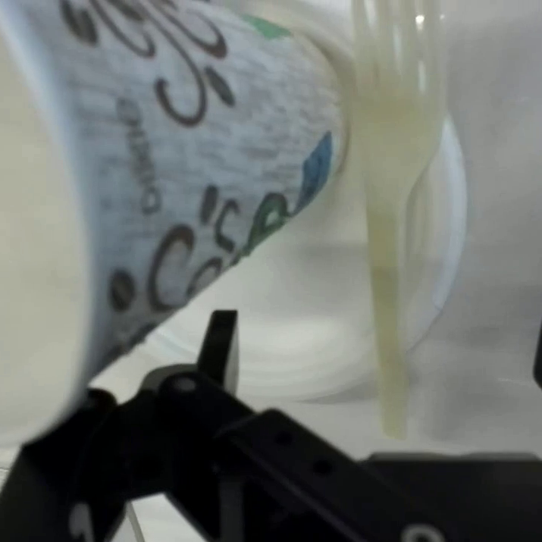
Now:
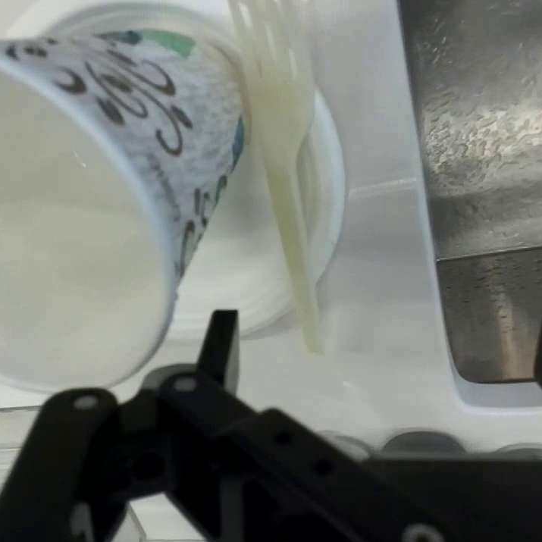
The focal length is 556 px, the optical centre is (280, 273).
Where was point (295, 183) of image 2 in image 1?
[400, 228]
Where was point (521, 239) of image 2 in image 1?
out of view
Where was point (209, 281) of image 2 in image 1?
[276, 329]
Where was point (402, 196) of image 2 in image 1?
[538, 261]
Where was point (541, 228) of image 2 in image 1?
out of view
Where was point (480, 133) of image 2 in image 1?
out of view
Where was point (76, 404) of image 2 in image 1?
on the gripper
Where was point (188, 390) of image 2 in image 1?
on the gripper
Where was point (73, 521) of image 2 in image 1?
on the gripper
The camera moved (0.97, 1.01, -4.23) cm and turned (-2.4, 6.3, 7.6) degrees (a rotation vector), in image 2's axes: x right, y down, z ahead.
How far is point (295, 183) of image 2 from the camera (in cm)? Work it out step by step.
In image 1: (400, 228)
Lens distortion: small
Without the rotation = (400, 228) rotated by (2.4, -6.3, -7.6) degrees = (329, 194)
Parallax in x = 329 - 295 = 34 px
Pixels from centre = 329 - 280 = 49 px
Depth = (focal length · move right - pixels from centre · move ahead) / parallax = (556 · 0.97 - 49 · (-4.23)) / 34 = (539.32 - (-207.27)) / 34 = 746.59 / 34 = 22.0 cm
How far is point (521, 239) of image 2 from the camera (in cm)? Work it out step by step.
In image 1: out of view, so can't triangulate
Depth ≈ 39.3 cm
